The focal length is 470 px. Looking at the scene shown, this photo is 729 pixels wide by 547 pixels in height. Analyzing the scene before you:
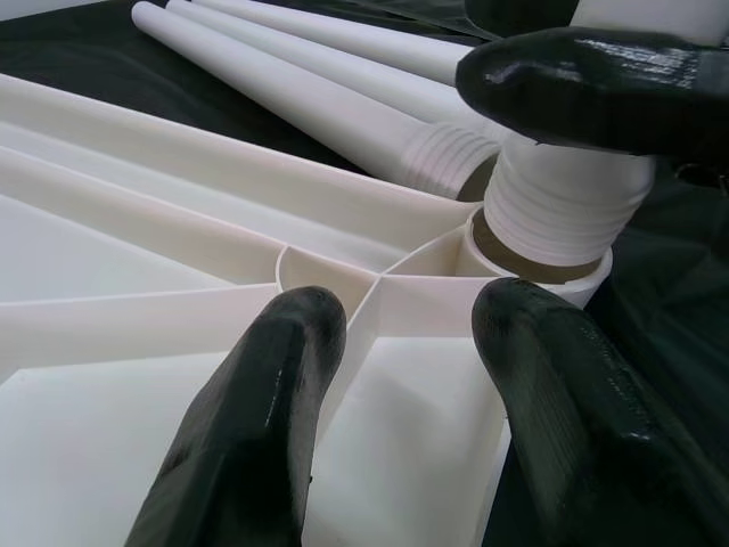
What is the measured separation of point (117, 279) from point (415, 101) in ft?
0.604

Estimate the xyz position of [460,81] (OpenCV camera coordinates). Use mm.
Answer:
(22, -47, 115)

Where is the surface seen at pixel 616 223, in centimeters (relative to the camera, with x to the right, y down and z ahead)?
(7.8, -1.5, 14.9)

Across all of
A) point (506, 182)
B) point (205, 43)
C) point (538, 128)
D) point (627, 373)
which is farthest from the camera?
point (205, 43)

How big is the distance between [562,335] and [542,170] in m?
0.082

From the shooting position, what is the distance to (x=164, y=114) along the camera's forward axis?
1.001 feet

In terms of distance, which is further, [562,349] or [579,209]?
[579,209]

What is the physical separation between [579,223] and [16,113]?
0.309 meters

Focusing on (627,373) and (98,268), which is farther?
(98,268)

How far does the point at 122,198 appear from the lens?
0.202m

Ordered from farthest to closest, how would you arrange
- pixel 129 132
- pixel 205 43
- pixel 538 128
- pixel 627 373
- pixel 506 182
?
pixel 205 43 → pixel 129 132 → pixel 506 182 → pixel 538 128 → pixel 627 373

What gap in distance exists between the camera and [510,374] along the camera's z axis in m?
0.081

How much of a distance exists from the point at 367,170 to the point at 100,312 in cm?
13.9

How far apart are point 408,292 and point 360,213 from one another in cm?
5.2

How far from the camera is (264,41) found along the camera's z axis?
0.345 meters

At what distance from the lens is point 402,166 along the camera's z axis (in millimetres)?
212

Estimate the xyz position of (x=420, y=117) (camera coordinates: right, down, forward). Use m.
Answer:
(0.028, -0.088, 0.267)

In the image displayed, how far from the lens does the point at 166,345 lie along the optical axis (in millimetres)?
158

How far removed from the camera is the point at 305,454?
72 mm

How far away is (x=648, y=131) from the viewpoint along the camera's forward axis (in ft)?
0.333

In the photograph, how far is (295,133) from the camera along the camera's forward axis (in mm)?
282

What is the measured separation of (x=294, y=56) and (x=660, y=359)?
0.947ft

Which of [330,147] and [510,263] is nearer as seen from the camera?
[510,263]
